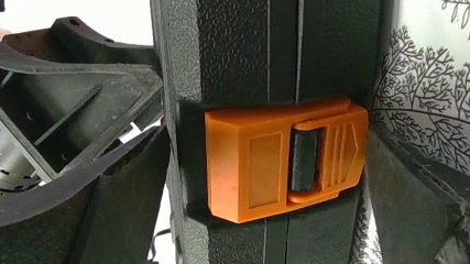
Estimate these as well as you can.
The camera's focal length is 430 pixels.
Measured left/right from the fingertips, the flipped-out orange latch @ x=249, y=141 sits 4 mm to the left.
